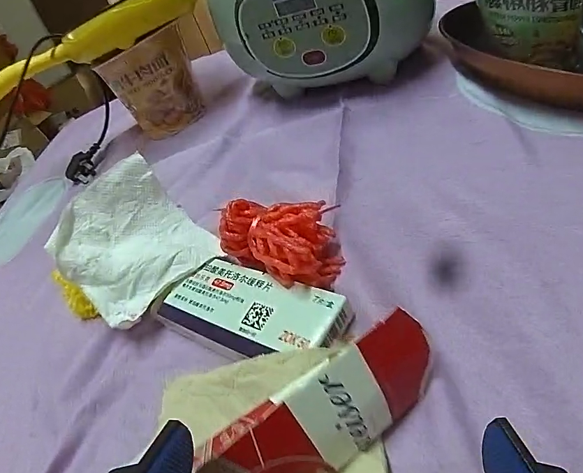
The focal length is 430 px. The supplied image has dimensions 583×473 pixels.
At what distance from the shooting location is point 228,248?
22.8cm

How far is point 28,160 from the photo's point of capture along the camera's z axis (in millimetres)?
1621

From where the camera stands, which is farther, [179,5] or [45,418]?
[179,5]

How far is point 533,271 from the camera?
186 mm

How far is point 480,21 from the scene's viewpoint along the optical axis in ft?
1.242

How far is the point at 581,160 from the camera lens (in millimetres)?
228

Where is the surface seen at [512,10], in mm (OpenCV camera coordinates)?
(157, -180, 263)

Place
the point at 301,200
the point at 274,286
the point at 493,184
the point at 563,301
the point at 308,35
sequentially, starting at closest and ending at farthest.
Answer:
the point at 563,301, the point at 274,286, the point at 493,184, the point at 301,200, the point at 308,35

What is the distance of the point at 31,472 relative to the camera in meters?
0.199

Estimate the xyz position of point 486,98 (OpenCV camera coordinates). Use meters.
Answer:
(0.149, -0.116, 0.305)

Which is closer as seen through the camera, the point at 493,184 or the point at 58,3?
the point at 493,184

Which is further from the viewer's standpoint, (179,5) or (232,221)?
(179,5)

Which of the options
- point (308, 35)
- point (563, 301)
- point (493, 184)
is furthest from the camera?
point (308, 35)

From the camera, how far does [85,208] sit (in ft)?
0.763

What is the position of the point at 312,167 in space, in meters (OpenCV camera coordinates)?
(0.014, -0.049, 0.304)

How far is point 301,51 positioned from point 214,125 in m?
0.132

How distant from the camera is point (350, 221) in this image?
25.1cm

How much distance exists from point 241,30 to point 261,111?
9.4 cm

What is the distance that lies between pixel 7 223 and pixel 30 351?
291 mm

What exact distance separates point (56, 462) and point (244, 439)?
0.157 m

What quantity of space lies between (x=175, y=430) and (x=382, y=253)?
0.152 metres

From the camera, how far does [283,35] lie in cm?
32.8

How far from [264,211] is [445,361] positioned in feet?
0.394
